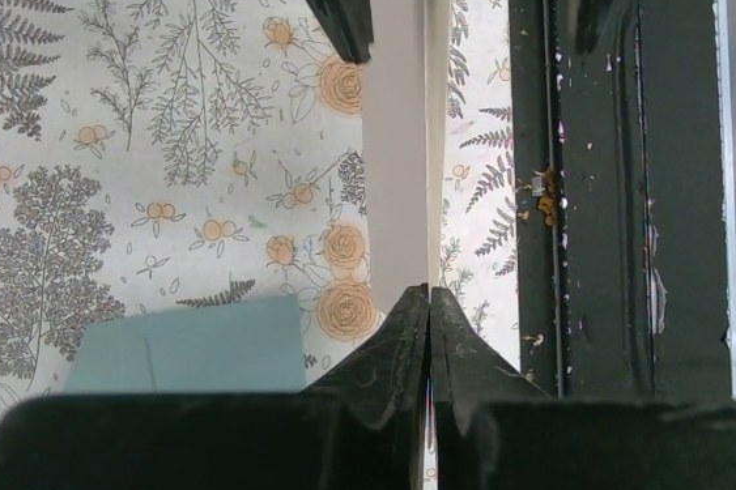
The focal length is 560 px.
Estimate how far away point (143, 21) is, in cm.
34.8
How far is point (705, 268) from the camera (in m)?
0.395
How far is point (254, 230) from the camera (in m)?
0.356
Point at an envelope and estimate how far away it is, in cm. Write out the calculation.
Position in the image: (213, 348)
Opposite edges: (79, 346), (300, 343)
Apparent size = √((300 - 79)² + (346 - 343)²) = 221 px
Actual size ≈ 13.2 cm
Depth = focal length × actual size / apparent size = 560 × 13.2 / 221 = 33.4 cm
